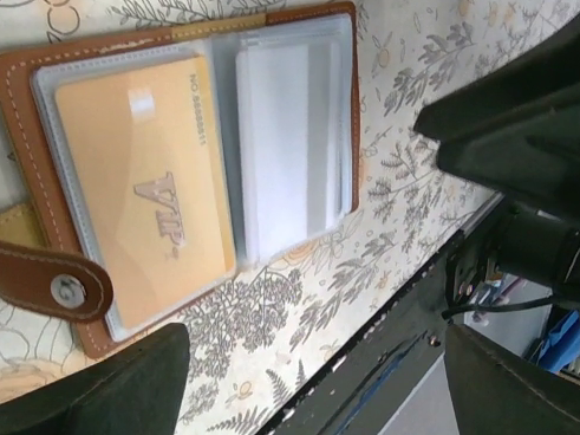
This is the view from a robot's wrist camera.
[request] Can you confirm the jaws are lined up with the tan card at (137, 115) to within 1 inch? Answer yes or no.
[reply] No
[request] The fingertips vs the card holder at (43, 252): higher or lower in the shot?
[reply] Lower
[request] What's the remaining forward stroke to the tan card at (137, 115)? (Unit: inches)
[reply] 2.2 inches
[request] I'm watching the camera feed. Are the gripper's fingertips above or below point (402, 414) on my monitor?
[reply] Above
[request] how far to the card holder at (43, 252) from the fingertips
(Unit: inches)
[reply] 3.0 inches
